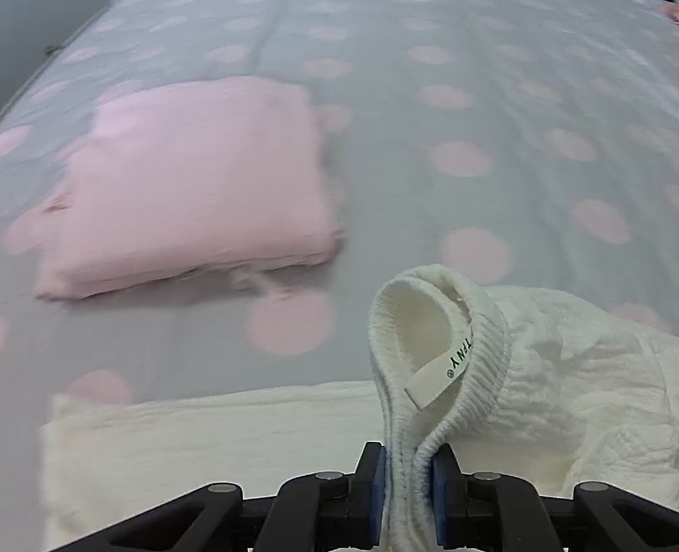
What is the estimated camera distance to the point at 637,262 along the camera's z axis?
1.462 ft

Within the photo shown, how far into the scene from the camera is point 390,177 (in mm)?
509

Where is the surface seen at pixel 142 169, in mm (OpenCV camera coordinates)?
(-174, -96, 403)

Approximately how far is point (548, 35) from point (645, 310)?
660 millimetres

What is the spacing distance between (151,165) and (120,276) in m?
0.098

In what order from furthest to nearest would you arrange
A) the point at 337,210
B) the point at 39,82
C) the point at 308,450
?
the point at 39,82 → the point at 337,210 → the point at 308,450

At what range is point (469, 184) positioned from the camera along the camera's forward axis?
50.5cm

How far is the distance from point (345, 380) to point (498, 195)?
0.873 ft

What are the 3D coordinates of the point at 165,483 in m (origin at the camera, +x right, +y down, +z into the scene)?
(-0.125, 0.138, 0.307)

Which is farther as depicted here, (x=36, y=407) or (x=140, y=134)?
(x=140, y=134)

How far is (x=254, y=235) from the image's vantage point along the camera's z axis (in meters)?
0.377

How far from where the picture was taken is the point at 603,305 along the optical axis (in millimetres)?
408

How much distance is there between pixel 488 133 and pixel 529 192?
0.369 feet

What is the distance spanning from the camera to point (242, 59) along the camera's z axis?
692mm

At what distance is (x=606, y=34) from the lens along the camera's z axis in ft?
2.871

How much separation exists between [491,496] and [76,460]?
0.336 metres

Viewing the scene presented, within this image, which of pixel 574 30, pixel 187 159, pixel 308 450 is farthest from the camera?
pixel 574 30

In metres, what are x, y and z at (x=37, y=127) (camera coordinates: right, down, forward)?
(-0.447, -0.228, 0.607)

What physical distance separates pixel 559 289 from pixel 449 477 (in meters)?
0.362

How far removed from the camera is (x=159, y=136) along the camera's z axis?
42.3 centimetres

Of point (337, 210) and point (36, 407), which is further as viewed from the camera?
point (337, 210)

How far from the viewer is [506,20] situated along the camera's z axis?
0.846 meters

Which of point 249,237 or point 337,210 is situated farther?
point 337,210
